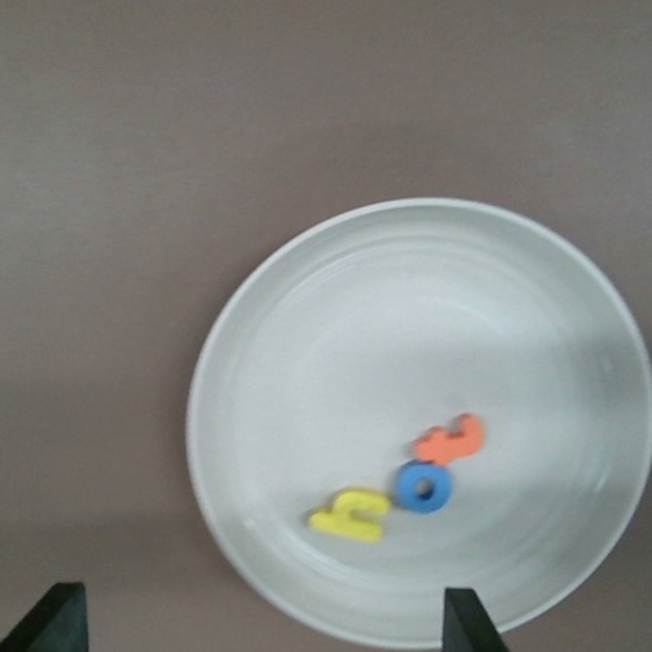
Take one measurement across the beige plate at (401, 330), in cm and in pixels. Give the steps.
True span: about 19.9 cm
Edges: (192, 481), (649, 364)
Span in pixels = sqrt((649 - 192)^2 + (481 - 364)^2) = 472 px
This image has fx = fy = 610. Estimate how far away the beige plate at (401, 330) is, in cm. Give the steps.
Depth = focal length * true span / span in pixels = 610 * 19.9 / 472 = 25.7 cm
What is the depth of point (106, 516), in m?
0.295
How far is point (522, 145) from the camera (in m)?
0.259
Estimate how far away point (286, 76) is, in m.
0.256
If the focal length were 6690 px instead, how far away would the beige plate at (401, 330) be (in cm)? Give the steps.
Depth = focal length * true span / span in pixels = 6690 * 19.9 / 472 = 282.1 cm
